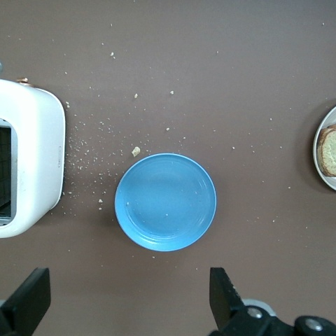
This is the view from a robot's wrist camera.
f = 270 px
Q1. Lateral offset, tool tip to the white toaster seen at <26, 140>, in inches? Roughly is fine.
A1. Left: 6 inches

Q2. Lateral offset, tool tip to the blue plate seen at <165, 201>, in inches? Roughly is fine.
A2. Right: 2 inches

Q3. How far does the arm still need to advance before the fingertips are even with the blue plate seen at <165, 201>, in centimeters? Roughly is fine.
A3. 38 centimeters

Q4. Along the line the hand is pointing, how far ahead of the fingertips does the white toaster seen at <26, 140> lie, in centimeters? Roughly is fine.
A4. 20 centimeters

